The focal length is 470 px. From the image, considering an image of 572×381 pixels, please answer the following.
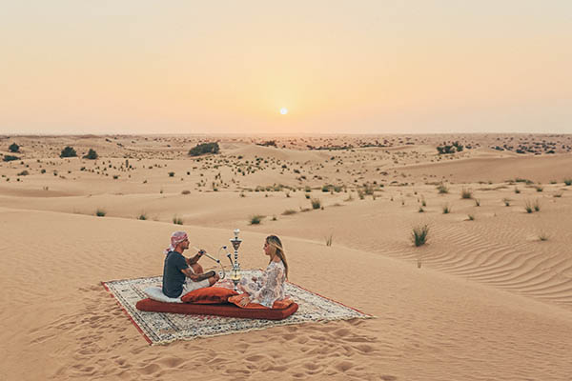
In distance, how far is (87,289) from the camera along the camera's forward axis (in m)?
10.3

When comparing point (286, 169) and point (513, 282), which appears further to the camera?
point (286, 169)

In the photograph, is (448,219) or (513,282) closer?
(513,282)

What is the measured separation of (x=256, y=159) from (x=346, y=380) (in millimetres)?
63380

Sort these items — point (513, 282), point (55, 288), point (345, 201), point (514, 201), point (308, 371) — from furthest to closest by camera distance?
point (345, 201) > point (514, 201) > point (513, 282) > point (55, 288) > point (308, 371)

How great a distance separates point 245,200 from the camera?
30.1 meters

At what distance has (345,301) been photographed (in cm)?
974

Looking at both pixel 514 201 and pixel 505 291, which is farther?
pixel 514 201

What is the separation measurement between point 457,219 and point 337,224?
5.25 metres

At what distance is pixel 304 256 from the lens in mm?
14586

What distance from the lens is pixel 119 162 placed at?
185 feet

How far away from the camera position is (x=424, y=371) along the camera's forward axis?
6195 mm

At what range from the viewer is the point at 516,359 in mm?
6820

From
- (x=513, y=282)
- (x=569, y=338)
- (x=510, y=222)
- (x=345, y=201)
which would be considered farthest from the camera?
(x=345, y=201)

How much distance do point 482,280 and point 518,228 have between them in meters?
5.31

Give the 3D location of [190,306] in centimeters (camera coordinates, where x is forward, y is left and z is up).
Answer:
(815, 165, -199)

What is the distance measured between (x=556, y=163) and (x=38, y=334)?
50123 millimetres

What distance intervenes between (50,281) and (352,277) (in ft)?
23.8

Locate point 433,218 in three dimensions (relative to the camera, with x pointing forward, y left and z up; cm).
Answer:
(2052, -638, -122)

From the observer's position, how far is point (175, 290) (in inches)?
330

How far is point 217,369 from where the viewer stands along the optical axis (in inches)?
246

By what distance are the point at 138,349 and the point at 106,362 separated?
0.49m

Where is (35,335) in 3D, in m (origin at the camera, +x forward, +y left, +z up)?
(7.78, 4.11, -2.39)
